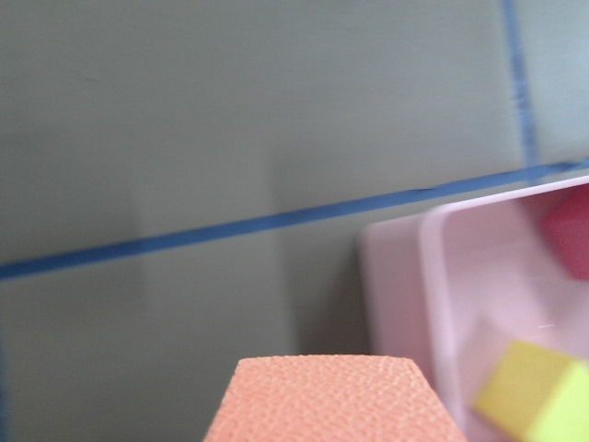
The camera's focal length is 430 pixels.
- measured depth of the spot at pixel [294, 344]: 28.4cm
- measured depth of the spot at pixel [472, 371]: 31.4cm
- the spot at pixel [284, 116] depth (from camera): 28.6cm
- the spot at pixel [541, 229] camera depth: 32.8cm
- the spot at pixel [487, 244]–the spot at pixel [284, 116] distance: 17.6cm
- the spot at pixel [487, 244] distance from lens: 31.8cm
